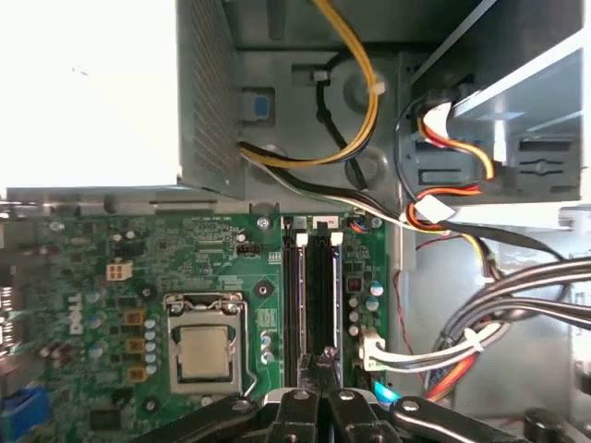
1. What distance is the motherboard @ (111,277) from the camera at, in inches? Just the number.
8.9
2. Less than 20 inches between the lens and the processor socket @ (203,352)? (Y/N)
Y.
3. Please give distance of the processor socket @ (203,352) from the motherboard @ (111,277). Give it in inches. Just the number.
2.9
4. How far is point (82,71) from me, looking through this camera, in inches? Just the number.
3.6
5. Any idea how far point (572,43) is from point (185,21), in inches? Just the number.
4.4
6. how much behind point (497,185) is point (122,288)
Give it in inches. Just the number.
2.9
7. How much greater is the camera distance to point (412,146) than to point (185,21), in inches? Just the number.
5.6
